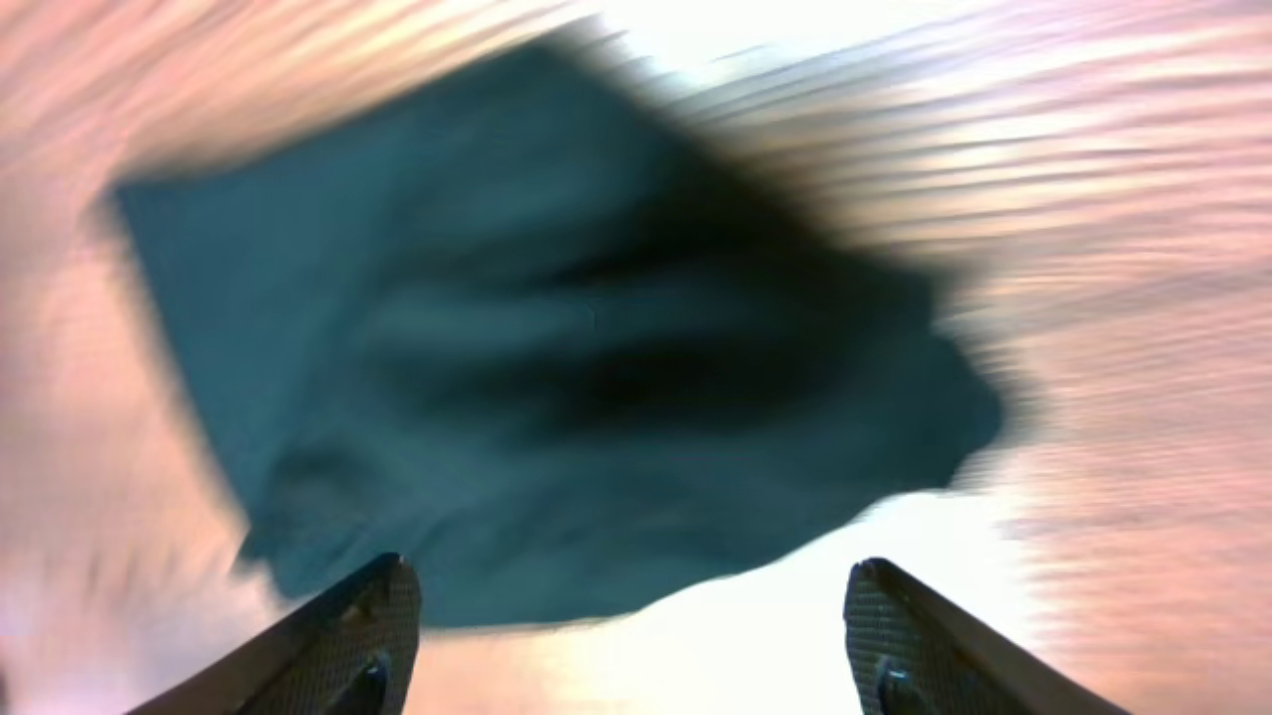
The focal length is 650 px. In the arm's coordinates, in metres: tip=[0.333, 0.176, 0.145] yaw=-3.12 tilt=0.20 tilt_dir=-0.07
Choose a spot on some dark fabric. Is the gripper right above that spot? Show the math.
Dark fabric: at (553, 380)
Spot straight below the gripper: (715, 287)
Offset right in the picture ≈ -0.062 m
Offset up in the picture ≈ -0.043 m
Picture right, in the arm's axes = (cos(yaw), sin(yaw)) = (cos(-3.12), sin(-3.12)) = (-1.000, -0.022)
Picture up, in the arm's axes = (-sin(yaw), cos(yaw)) = (0.022, -1.000)
Move = offset right × picture right + offset up × picture up = -0.062 × (-1.000, -0.022) + (-0.043) × (0.022, -1.000) = (0.061, 0.044) m
Goal = tip + move = (0.333, 0.176) + (0.061, 0.044) = (0.394, 0.220) m
Length of the move = √(0.061² + 0.044²) = 0.075 m
Lined up (within 0.02 m)? 0.075 ≥ 0.02, so no
